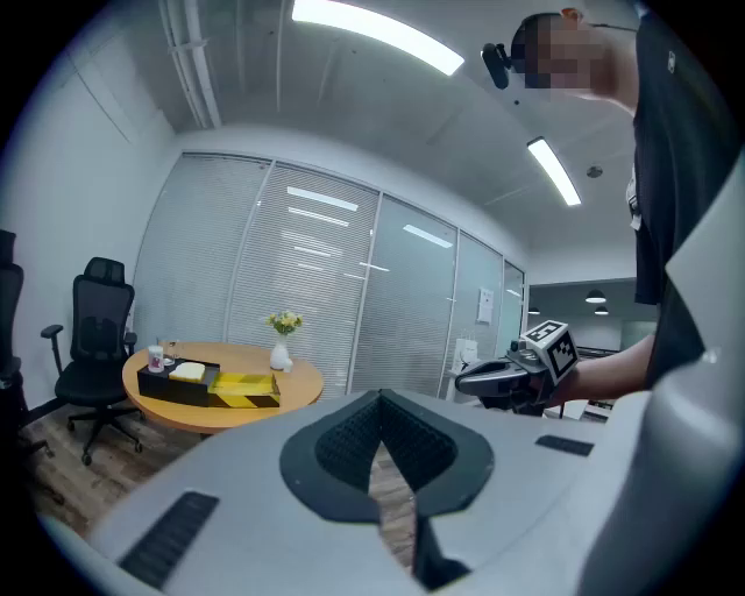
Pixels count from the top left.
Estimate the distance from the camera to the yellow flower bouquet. 91.4 centimetres
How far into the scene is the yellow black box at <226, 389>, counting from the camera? 50.5 centimetres
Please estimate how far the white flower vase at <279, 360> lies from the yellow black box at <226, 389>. 35.5 centimetres
